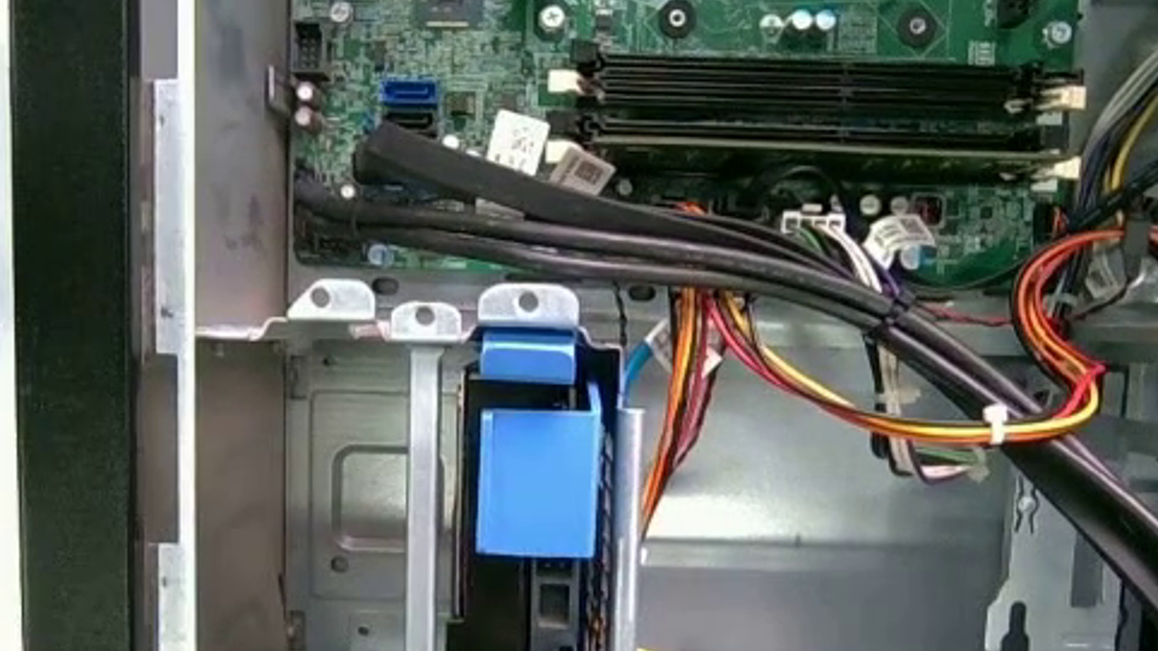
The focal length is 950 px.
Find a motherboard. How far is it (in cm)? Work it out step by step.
Position in the image: (779, 30)
Endpoints: (293, 39), (1071, 61)
Size in pixels = √((1071 - 293)² + (61 - 39)²) = 778 px
True size ≈ 24.2 cm
Distance from the camera = focal length · true size / size in pixels = 950 · 24.2 / 778 = 29.6 cm
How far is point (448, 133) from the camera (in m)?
0.298
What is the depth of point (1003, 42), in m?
0.294
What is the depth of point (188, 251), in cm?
15.5
